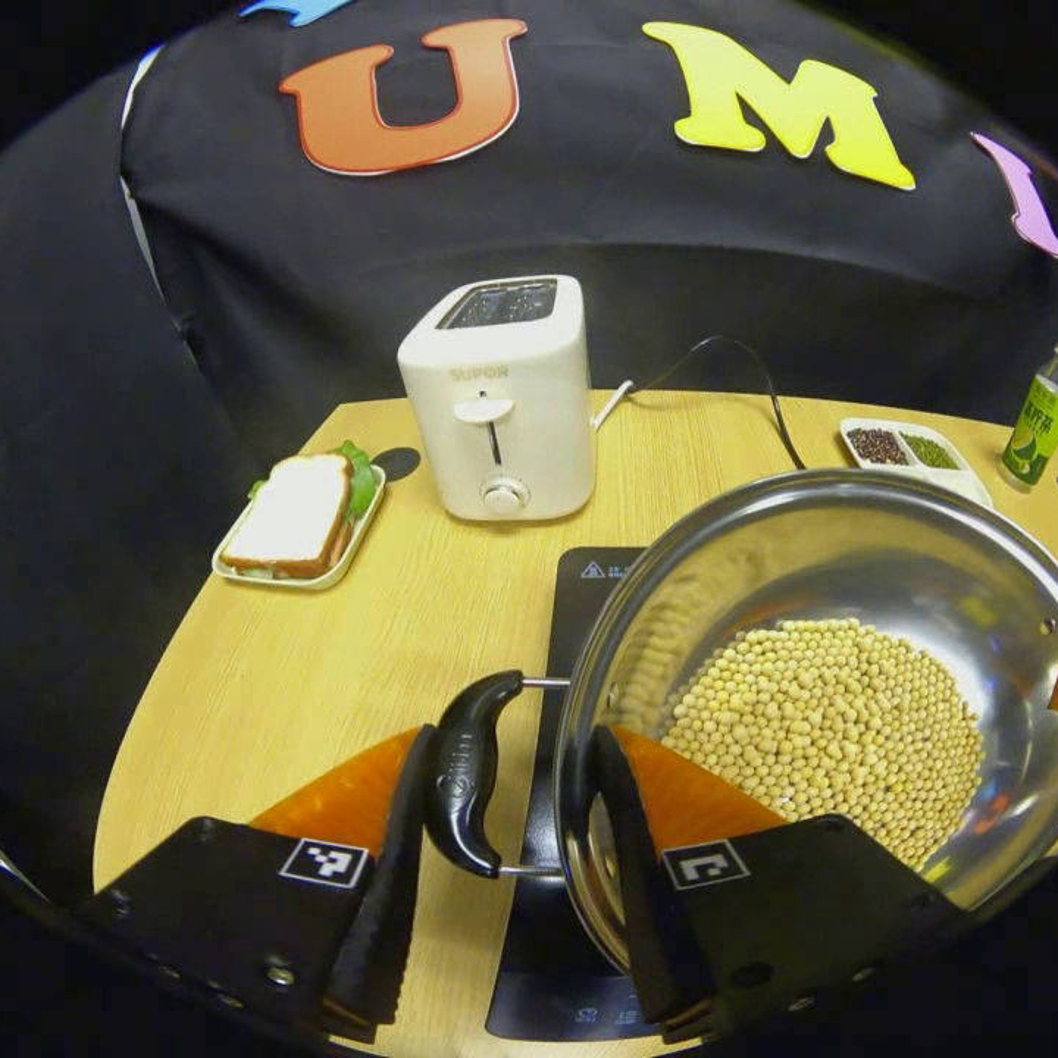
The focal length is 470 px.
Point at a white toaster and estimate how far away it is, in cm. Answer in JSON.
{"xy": [492, 354], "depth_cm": 25.0}
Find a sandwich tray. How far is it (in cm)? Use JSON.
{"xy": [322, 582], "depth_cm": 30.0}
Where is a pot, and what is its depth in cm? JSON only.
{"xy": [811, 545], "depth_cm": 19.3}
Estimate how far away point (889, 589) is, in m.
0.191
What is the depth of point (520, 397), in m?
0.269
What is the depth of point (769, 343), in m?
0.493
